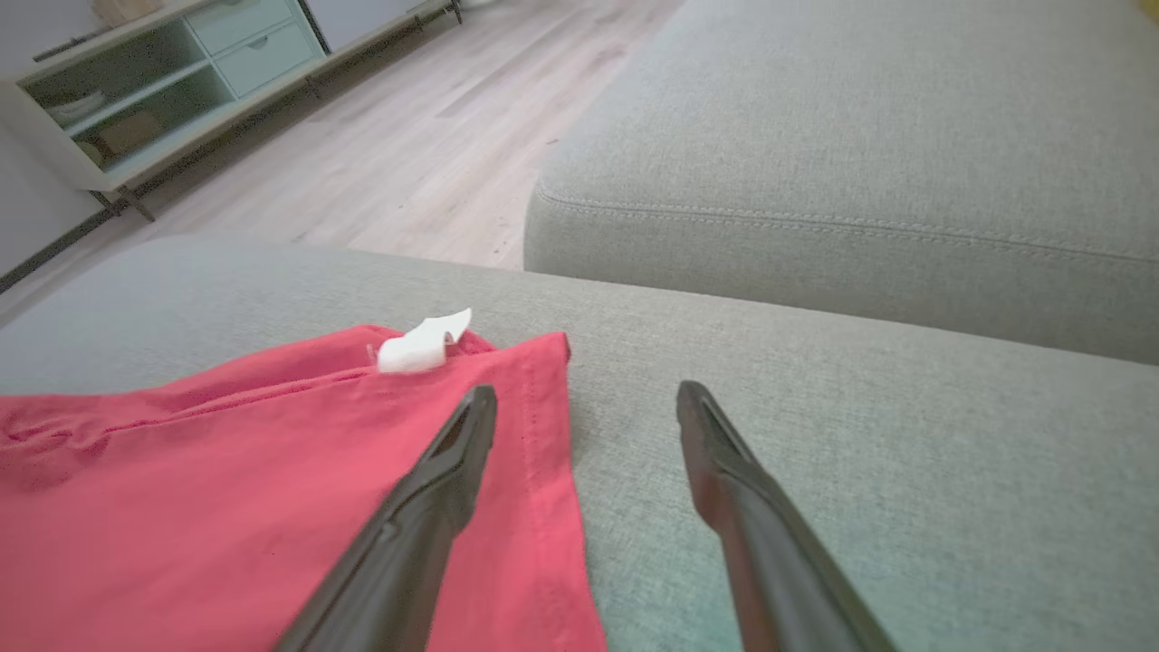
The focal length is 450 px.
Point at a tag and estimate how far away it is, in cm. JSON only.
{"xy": [422, 343], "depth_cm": 17.2}
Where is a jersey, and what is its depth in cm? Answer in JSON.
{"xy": [227, 507], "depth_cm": 14.4}
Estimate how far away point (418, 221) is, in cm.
109.6
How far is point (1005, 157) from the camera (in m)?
0.27
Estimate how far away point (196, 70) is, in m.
1.51
